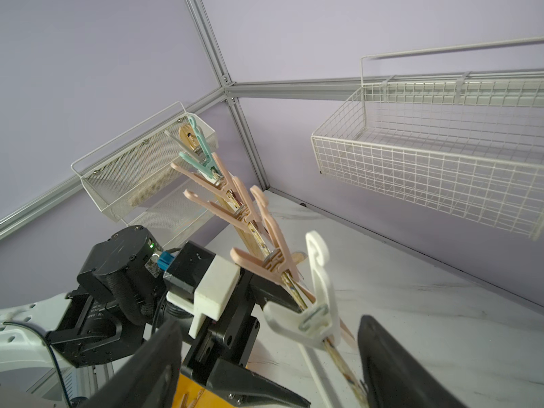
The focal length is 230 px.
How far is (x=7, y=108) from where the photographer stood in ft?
1.496

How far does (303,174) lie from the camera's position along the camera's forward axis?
29.65 inches

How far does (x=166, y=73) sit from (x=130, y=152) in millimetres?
228

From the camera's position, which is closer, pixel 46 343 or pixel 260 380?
pixel 260 380

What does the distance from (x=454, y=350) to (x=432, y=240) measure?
0.208 m

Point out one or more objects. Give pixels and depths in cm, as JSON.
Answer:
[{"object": "white peg", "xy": [315, 315], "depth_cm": 12.0}]

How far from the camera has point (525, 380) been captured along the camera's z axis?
385 mm

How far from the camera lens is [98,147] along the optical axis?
0.570 m

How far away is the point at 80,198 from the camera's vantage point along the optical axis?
581mm

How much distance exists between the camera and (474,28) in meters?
0.286

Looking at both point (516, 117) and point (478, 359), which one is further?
point (478, 359)

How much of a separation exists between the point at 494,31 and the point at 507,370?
1.596 ft

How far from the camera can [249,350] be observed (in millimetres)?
240

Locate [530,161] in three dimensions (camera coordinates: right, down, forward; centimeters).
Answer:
(36.0, -5.5, 32.6)

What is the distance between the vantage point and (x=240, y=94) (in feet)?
2.303

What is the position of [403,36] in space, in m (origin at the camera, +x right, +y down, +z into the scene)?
(0.196, -0.233, 0.341)

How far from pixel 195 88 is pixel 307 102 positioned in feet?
1.200

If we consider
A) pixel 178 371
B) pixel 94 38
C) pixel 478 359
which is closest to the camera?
pixel 178 371
